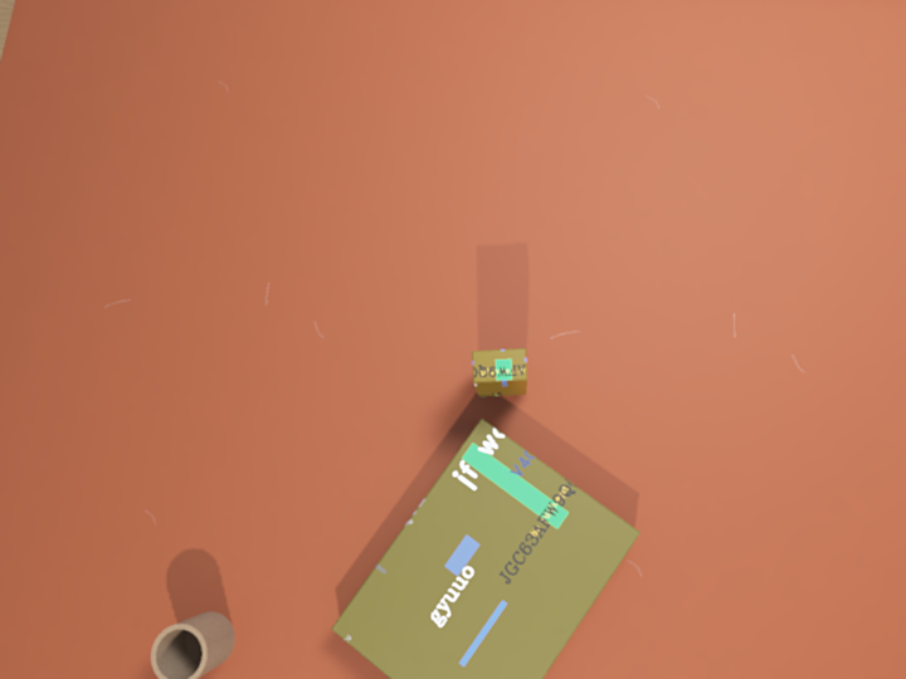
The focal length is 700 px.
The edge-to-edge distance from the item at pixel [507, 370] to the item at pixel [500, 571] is 17 mm.
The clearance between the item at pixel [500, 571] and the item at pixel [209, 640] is 72 mm.
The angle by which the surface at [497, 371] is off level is 0°.
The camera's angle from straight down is 13°.
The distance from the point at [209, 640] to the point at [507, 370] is 249 mm.
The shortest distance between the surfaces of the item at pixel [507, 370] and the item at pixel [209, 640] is 226 mm.
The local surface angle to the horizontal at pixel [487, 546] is 0°.
